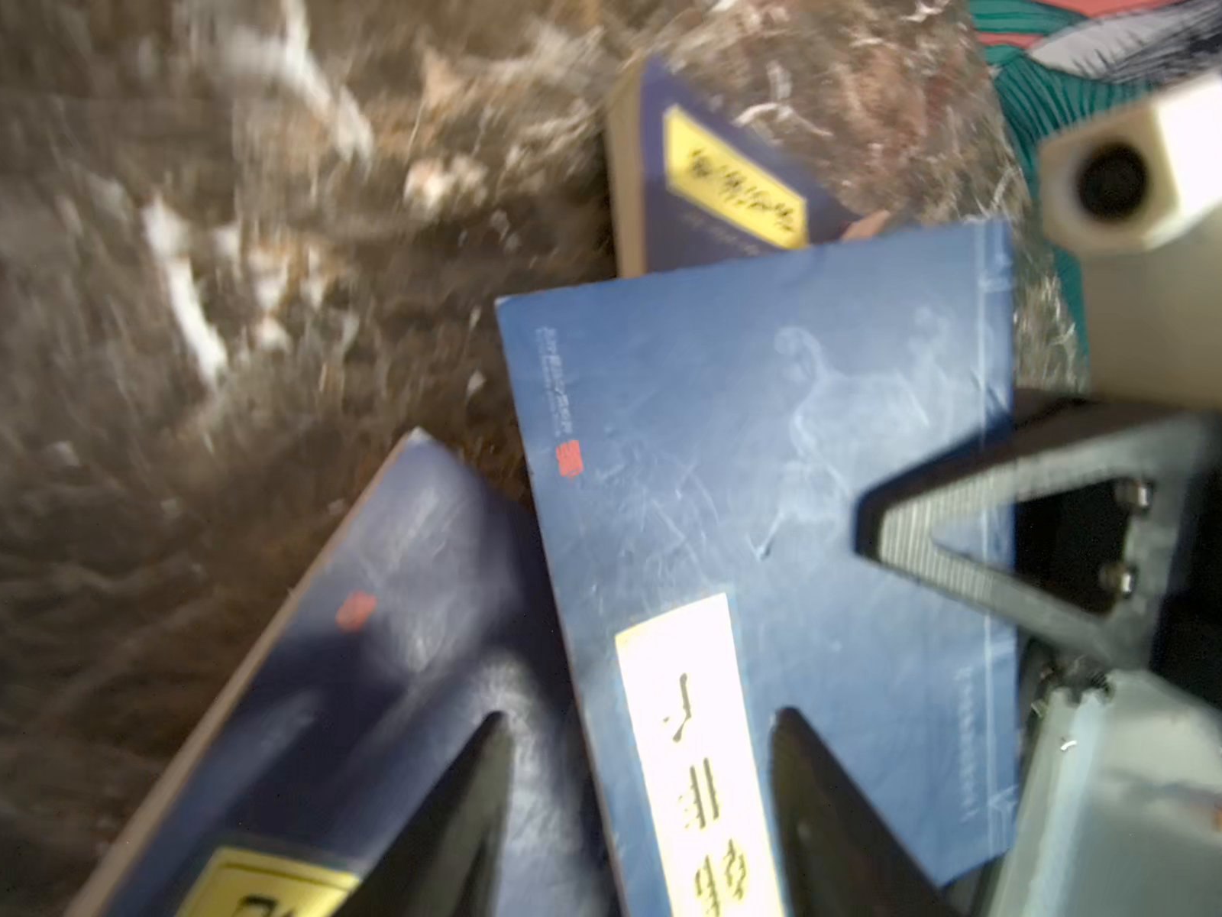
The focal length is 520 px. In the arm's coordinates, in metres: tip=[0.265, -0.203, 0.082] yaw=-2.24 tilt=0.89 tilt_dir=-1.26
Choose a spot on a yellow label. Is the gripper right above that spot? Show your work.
Yellow label: pixel (675, 654)
Spot straight below the gripper: (535, 699)
Error right in the image ≈ 0.027 m
Error up in the image ≈ 0.010 m
Image right, in the arm's axes = (cos(yaw), sin(yaw)) = (cos(-2.24), sin(-2.24)) = (-0.620, -0.784)
Image up, in the arm's axes = (-sin(yaw), cos(yaw)) = (0.784, -0.620)
Move = error right * image right + error up * image up = 0.027 * (-0.620, -0.784) + 0.010 * (0.784, -0.620) = (-0.009, -0.027) m
New position = tip + move = (0.265, -0.203) + (-0.009, -0.027) = (0.256, -0.230) m
Distance to move = sqrt((-0.009)^2 + (-0.027)^2) = 0.028 m
Lined up (within 0.02 m)? 0.028 >= 0.02, so no
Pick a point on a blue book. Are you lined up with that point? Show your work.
Blue book: pixel (731, 393)
Spot straight below the gripper: (535, 699)
Error right in the image ≈ 0.026 m
Error up in the image ≈ 0.067 m
Image right, in the arm's axes = (cos(yaw), sin(yaw)) = (cos(-2.24), sin(-2.24)) = (-0.620, -0.784)
Image up, in the arm's axes = (-sin(yaw), cos(yaw)) = (0.784, -0.620)
Move = error right * image right + error up * image up = 0.026 * (-0.620, -0.784) + 0.067 * (0.784, -0.620) = (0.036, -0.062) m
New position = tip + move = (0.265, -0.203) + (0.036, -0.062) = (0.301, -0.265) m
Distance to move = sqrt(0.036^2 + (-0.062)^2) = 0.072 m
Lined up (within 0.02 m)? 0.072 >= 0.02, so no
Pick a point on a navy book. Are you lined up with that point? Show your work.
Navy book: pixel (400, 682)
Spot straight below the gripper: (535, 699)
Error right in the image ≈ -0.032 m
Error up in the image ≈ 0.007 m
Image right, in the arm's axes = (cos(yaw), sin(yaw)) = (cos(-2.24), sin(-2.24)) = (-0.620, -0.784)
Image up, in the arm's axes = (-sin(yaw), cos(yaw)) = (0.784, -0.620)
Move = error right * image right + error up * image up = -0.032 * (-0.620, -0.784) + 0.007 * (0.784, -0.620) = (0.025, 0.021) m
New position = tip + move = (0.265, -0.203) + (0.025, 0.021) = (0.290, -0.182) m
Distance to move = sqrt(0.025^2 + 0.021^2) = 0.033 m
Lined up (within 0.02 m)? 0.033 >= 0.02, so no
